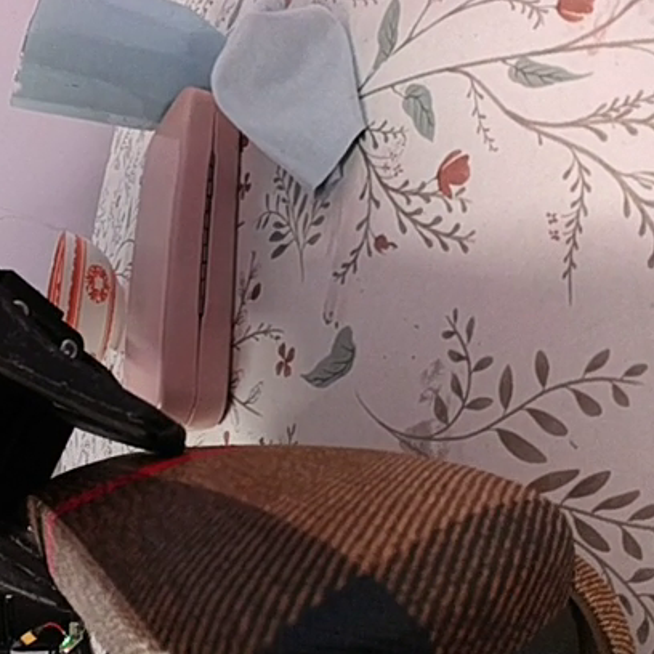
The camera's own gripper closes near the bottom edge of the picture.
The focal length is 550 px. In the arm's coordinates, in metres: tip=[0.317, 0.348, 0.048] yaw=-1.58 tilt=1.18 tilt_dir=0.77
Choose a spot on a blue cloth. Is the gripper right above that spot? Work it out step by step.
Blue cloth: pixel (113, 52)
Going straight down, the gripper lands at: (445, 615)
Offset right in the image ≈ -0.105 m
Offset up in the image ≈ 0.236 m
Image right, in the arm's axes = (cos(yaw), sin(yaw)) = (cos(-1.58), sin(-1.58)) = (-0.009, -1.000)
Image up, in the arm's axes = (-sin(yaw), cos(yaw)) = (1.000, -0.009)
Move = offset right · image right + offset up · image up = -0.105 · (-0.009, -1.000) + 0.236 · (1.000, -0.009) = (0.237, 0.103) m
New position = tip + move = (0.317, 0.348) + (0.237, 0.103) = (0.554, 0.451) m
Length of the move = √(0.237² + 0.103²) = 0.258 m
Lined up (within 0.02 m)? 0.258 ≥ 0.02, so no
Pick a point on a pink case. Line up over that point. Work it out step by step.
Pink case: pixel (177, 367)
Going straight down, the gripper lands at: (445, 615)
Offset right in the image ≈ -0.107 m
Offset up in the image ≈ 0.083 m
Image right, in the arm's axes = (cos(yaw), sin(yaw)) = (cos(-1.58), sin(-1.58)) = (-0.009, -1.000)
Image up, in the arm's axes = (-sin(yaw), cos(yaw)) = (1.000, -0.009)
Move = offset right · image right + offset up · image up = -0.107 · (-0.009, -1.000) + 0.083 · (1.000, -0.009) = (0.084, 0.106) m
New position = tip + move = (0.317, 0.348) + (0.084, 0.106) = (0.401, 0.454) m
Length of the move = √(0.084² + 0.106²) = 0.135 m
Lined up to begin with (within 0.02 m)? 0.135 ≥ 0.02, so no
